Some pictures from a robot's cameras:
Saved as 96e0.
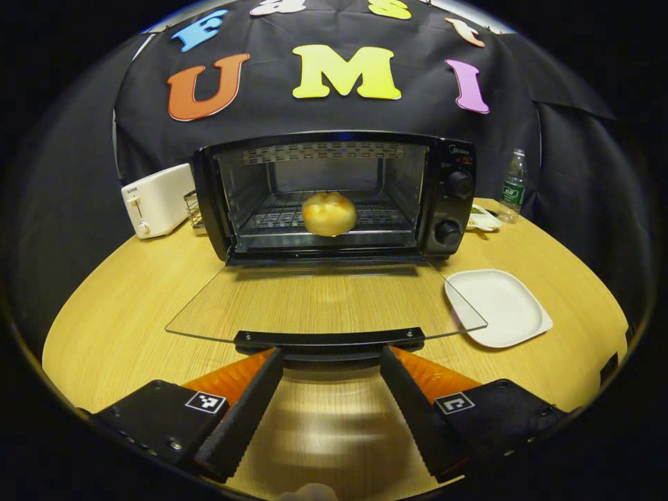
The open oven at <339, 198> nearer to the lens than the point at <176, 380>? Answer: nope
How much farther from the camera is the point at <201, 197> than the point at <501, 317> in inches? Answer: About 1.4 in.
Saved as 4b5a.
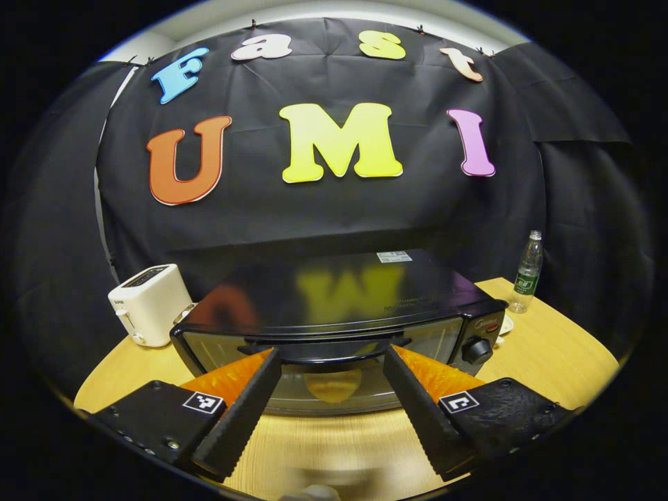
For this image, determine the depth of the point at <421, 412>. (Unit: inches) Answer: It's roughly 2.6 in from the lens.
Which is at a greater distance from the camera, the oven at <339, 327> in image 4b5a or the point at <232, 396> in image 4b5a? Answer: That would be the oven at <339, 327> in image 4b5a.
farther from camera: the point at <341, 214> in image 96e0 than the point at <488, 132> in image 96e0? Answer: nope
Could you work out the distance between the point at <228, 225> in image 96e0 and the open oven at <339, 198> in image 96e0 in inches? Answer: The distance is about 5.8 in.
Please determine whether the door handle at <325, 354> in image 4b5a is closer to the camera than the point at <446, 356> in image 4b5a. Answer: yep
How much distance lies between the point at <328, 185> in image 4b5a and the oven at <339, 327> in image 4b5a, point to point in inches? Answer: Close to 17.9 in.
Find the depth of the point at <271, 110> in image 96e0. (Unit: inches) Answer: About 19.4 in from the camera.
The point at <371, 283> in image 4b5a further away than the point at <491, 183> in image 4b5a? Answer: nope
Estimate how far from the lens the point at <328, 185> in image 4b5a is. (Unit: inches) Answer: Roughly 21.1 in.
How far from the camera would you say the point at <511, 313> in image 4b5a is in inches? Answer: The point at <511, 313> in image 4b5a sits about 14.4 in away.
